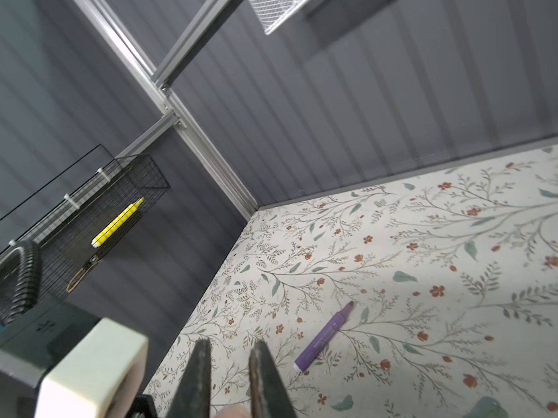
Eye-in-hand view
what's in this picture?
a tilted view of a gripper over a floral-patterned surface with a purple pen on it, with grey ribbed walls, metal rails and a black wire basket holding something yellow.
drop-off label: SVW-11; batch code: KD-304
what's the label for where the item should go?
it's SVW-11
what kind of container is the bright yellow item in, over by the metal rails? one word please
basket
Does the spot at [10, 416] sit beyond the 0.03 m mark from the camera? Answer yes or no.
Yes.
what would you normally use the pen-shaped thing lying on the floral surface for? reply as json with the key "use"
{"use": "writing or drawing"}
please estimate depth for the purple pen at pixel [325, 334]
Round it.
Approx. 0.40 m.
